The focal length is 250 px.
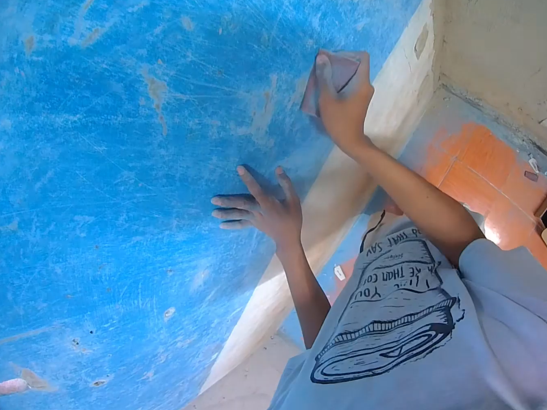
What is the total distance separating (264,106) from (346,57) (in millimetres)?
129

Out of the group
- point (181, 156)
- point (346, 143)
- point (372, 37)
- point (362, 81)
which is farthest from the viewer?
point (372, 37)

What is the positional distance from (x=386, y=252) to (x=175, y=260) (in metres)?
0.37

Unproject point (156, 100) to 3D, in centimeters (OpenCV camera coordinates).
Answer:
(-10.8, -9.0, 19.2)

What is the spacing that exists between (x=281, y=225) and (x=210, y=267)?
16.1cm

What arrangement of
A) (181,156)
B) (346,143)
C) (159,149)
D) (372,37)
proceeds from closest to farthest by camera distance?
1. (159,149)
2. (181,156)
3. (346,143)
4. (372,37)

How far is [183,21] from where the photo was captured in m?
0.16

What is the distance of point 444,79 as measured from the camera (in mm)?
1019

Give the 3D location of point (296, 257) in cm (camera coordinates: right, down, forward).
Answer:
(3.8, 9.0, 42.5)

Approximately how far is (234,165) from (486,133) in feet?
4.89

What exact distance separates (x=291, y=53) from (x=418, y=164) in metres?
1.28

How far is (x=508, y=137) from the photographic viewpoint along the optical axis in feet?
2.98

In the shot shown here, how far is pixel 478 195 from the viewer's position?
1073mm

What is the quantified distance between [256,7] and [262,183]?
27.8 centimetres

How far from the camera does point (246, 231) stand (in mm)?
479

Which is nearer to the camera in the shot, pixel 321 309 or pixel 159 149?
pixel 159 149

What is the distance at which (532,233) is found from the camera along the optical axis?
0.86 meters

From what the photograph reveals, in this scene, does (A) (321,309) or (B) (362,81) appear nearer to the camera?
(B) (362,81)

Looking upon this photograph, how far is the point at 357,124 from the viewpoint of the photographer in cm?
32.3

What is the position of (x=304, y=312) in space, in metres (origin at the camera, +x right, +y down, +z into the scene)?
(0.051, 0.200, 0.433)

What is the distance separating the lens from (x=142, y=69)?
0.16m

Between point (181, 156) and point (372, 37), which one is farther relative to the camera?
point (372, 37)

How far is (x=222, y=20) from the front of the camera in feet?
0.59
